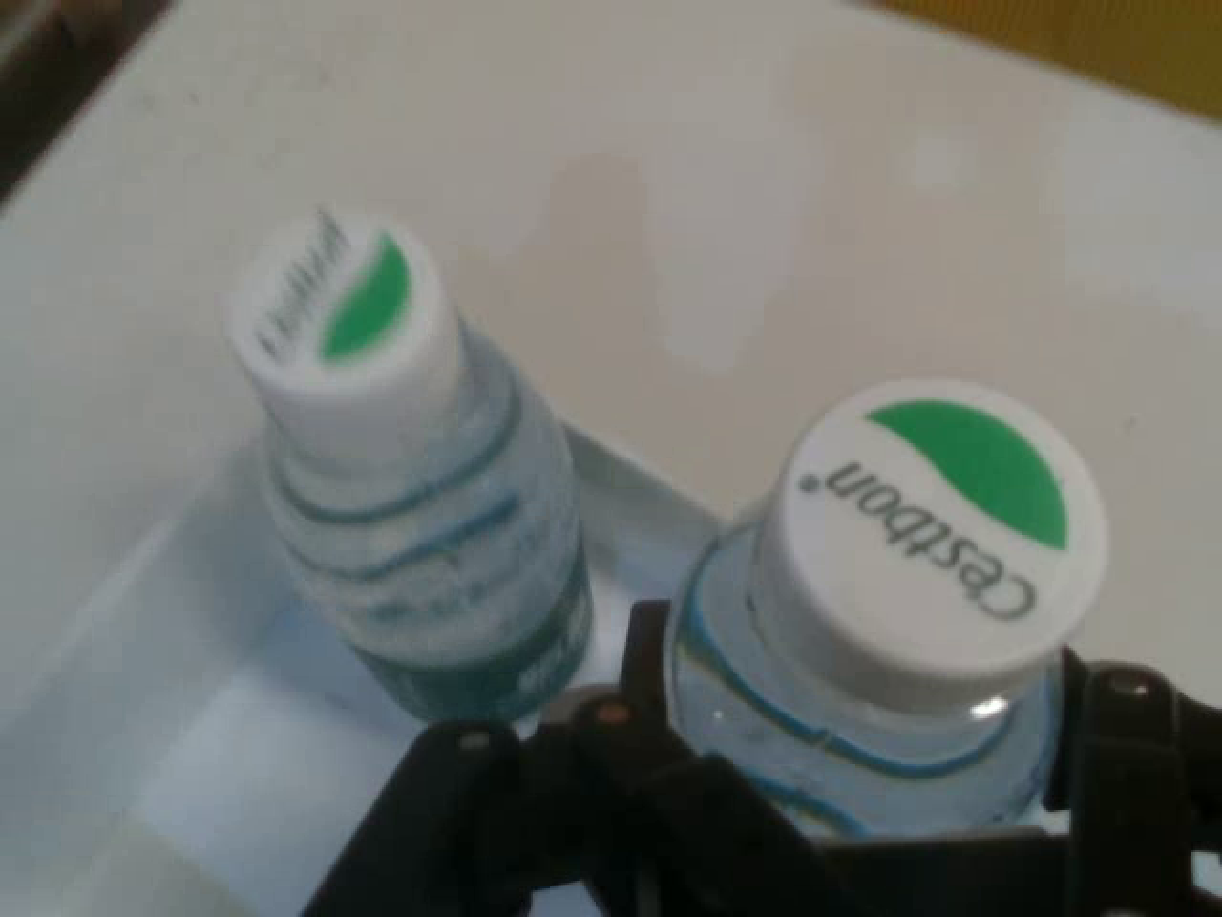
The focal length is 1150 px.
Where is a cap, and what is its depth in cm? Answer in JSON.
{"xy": [930, 554], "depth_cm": 12.7}
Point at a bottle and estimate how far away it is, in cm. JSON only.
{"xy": [422, 486], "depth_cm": 20.0}
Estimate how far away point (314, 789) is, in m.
0.335
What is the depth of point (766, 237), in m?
0.413
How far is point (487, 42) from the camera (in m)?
0.455
